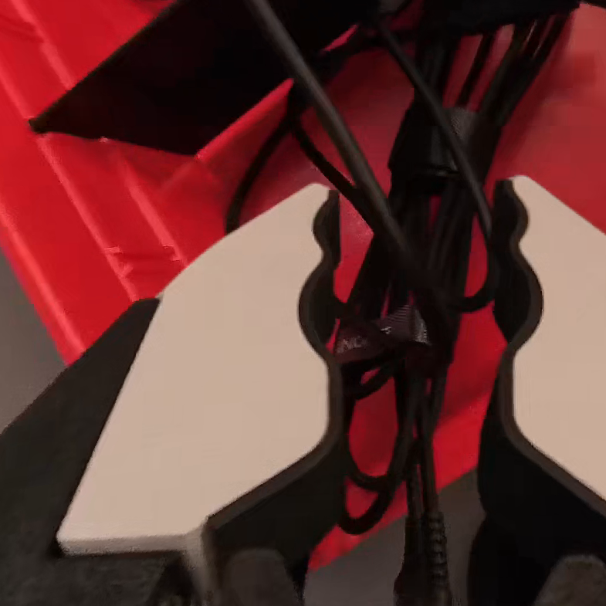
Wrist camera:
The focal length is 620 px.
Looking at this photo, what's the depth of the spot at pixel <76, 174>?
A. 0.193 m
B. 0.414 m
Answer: A. 0.193 m
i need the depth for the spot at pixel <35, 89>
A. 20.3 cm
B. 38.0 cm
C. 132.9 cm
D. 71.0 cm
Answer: A. 20.3 cm
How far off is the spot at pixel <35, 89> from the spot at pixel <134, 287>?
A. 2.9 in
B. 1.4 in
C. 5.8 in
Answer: A. 2.9 in
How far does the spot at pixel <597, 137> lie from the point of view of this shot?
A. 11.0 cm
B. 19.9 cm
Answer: B. 19.9 cm
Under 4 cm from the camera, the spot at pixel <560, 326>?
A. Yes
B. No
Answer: B. No
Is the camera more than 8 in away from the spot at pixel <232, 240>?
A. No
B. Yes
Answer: A. No
